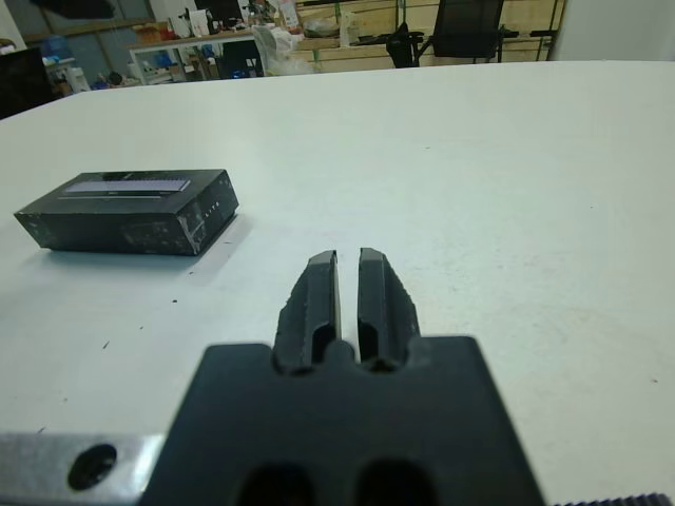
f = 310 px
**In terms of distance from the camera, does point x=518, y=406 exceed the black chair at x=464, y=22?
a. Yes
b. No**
b

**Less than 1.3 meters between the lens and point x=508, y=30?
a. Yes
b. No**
b

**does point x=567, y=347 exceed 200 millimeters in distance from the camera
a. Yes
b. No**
b

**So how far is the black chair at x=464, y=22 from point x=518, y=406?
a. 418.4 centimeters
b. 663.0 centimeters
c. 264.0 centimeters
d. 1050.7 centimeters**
c

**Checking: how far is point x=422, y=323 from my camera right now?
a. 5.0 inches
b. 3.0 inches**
a

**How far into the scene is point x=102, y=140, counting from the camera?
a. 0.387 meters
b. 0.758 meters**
a

